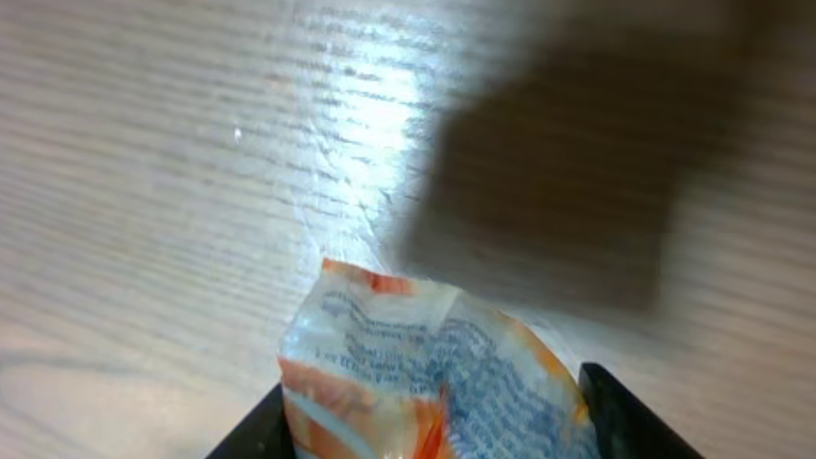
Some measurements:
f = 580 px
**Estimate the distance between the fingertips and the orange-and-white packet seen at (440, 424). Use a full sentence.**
The orange-and-white packet seen at (440, 424) sits 2.3 cm from the gripper's fingertips.

